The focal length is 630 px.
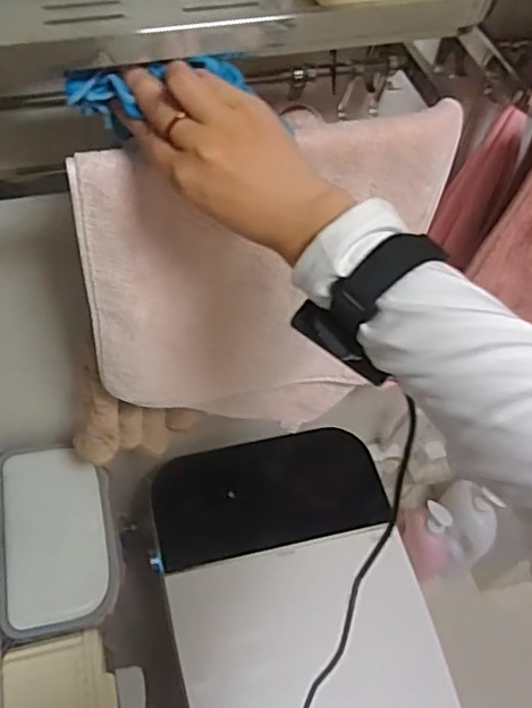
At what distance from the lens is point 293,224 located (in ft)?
1.217

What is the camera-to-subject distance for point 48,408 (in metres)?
0.908

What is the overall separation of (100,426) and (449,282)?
512mm

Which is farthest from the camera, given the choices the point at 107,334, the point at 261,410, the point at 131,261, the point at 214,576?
the point at 214,576

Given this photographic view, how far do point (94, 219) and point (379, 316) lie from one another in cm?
22.2

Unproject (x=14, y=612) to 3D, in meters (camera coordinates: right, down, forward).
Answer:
(-0.340, 0.347, 0.844)

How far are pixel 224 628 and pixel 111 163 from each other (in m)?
0.752

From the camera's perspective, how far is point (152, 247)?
48.2 cm

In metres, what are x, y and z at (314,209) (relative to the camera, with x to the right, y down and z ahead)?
(0.028, -0.085, 0.370)

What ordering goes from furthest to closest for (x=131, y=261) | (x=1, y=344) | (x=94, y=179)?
1. (x=1, y=344)
2. (x=131, y=261)
3. (x=94, y=179)

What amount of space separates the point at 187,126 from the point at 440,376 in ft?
0.635

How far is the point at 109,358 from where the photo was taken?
23.12 inches

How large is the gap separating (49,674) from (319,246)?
2.278ft

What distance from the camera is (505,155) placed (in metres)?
0.645

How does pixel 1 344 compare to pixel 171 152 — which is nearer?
pixel 171 152

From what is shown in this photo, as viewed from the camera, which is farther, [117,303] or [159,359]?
[159,359]

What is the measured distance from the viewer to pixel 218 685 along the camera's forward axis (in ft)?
3.014

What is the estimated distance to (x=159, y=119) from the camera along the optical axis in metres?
0.358

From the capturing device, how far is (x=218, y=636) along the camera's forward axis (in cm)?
94.5

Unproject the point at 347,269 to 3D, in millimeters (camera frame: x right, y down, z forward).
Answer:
(44, -48, 356)

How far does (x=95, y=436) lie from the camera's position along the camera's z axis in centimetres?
76.0

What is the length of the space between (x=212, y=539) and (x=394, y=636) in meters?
0.382

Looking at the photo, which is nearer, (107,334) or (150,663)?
(107,334)
